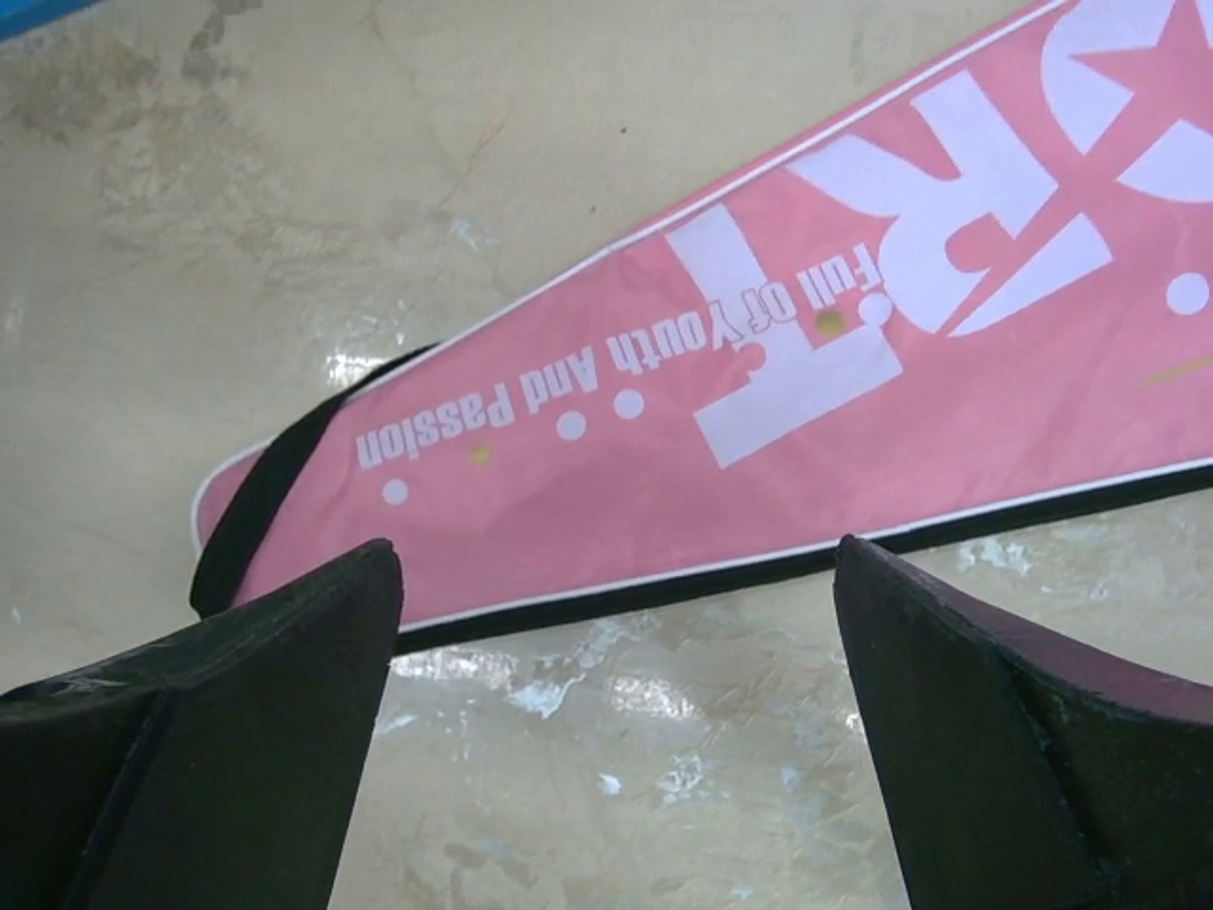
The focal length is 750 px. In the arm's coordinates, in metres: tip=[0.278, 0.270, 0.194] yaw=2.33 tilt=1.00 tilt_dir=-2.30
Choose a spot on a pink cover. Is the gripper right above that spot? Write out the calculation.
Pink cover: pixel (937, 313)
Going straight down, the gripper lands at: (667, 557)
Error right in the picture: about 0.108 m
Error up in the picture: about 0.096 m
Picture right, in the arm's axes = (cos(yaw), sin(yaw)) = (cos(2.33), sin(2.33)) = (-0.688, 0.725)
Picture up, in the arm's axes = (-sin(yaw), cos(yaw)) = (-0.725, -0.688)
Move = error right * picture right + error up * picture up = 0.108 * (-0.688, 0.725) + 0.096 * (-0.725, -0.688) = (-0.144, 0.012) m
Goal = tip + move = (0.278, 0.270) + (-0.144, 0.012) = (0.134, 0.282) m
Distance to move = sqrt((-0.144)^2 + 0.012^2) = 0.144 m
Lined up (within 0.02 m)? 0.144 >= 0.02, so no
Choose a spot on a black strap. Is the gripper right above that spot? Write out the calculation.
Black strap: pixel (241, 529)
Going straight down, the gripper lands at: (667, 557)
Error right in the picture: about -0.174 m
Error up in the picture: about 0.010 m
Picture right, in the arm's axes = (cos(yaw), sin(yaw)) = (cos(2.33), sin(2.33)) = (-0.688, 0.725)
Picture up, in the arm's axes = (-sin(yaw), cos(yaw)) = (-0.725, -0.688)
Move = error right * picture right + error up * picture up = -0.174 * (-0.688, 0.725) + 0.010 * (-0.725, -0.688) = (0.112, -0.133) m
Goal = tip + move = (0.278, 0.270) + (0.112, -0.133) = (0.390, 0.137) m
Distance to move = sqrt(0.112^2 + (-0.133)^2) = 0.174 m
Lined up (within 0.02 m)? 0.174 >= 0.02, so no
